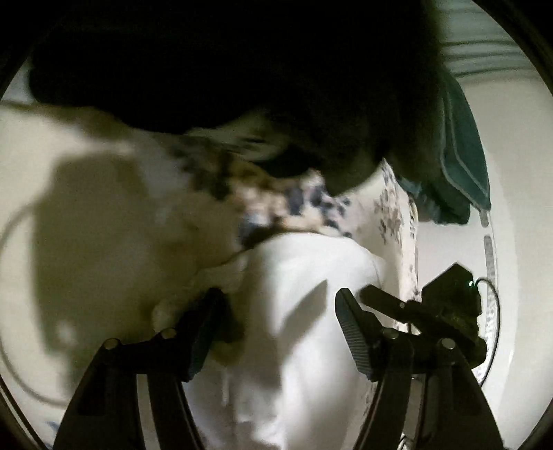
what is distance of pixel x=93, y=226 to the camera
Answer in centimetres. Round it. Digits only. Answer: 9
